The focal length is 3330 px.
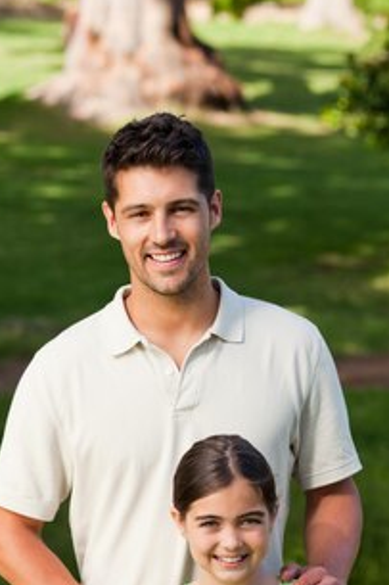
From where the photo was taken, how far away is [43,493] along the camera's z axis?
6.71 m

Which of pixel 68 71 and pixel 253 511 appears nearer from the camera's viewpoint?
pixel 253 511

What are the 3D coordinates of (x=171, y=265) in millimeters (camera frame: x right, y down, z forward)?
(-46, -53, 6614)

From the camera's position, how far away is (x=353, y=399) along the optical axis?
29643 millimetres

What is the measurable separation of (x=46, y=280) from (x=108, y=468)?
32320mm

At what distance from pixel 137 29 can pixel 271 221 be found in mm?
11665

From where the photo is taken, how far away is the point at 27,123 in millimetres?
59096

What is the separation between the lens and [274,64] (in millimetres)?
78203

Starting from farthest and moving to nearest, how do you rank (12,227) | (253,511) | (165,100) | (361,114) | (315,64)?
(315,64)
(165,100)
(12,227)
(361,114)
(253,511)

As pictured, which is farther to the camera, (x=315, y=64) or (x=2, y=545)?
(x=315, y=64)

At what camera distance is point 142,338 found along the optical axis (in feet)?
21.9

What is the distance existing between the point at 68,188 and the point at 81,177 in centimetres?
141

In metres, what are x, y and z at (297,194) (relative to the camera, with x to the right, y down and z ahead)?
(1.57, -1.48, 50.50)

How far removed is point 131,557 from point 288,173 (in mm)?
46582

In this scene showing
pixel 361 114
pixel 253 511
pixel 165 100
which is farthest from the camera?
pixel 165 100

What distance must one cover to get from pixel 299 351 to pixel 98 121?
51851 mm

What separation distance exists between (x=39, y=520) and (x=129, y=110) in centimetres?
5142

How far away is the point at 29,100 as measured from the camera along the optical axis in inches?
2439

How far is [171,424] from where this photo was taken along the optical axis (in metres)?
6.59

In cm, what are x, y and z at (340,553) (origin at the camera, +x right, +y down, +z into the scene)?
(29, 53, 674)

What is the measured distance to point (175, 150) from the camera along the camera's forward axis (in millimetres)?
6560

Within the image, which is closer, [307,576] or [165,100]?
[307,576]

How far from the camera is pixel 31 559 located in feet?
22.0
